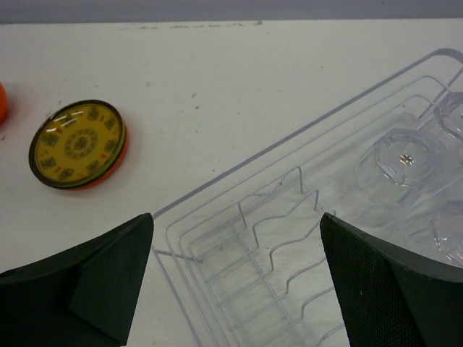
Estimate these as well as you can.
The arm's lateral step to align the jaws with the dish rack at (248,277) is 1.5 centimeters to the right.
I need to move sideways to line up with the yellow plate at (77,144), and the move is 24.6 centimeters to the left.
The remaining forward travel before the fingers are even with the dish rack at (248,277) is 4.9 centimeters.
Counting only the direction the gripper points, the yellow plate at (77,144) is ahead of the jaw tips by 23.6 centimeters.
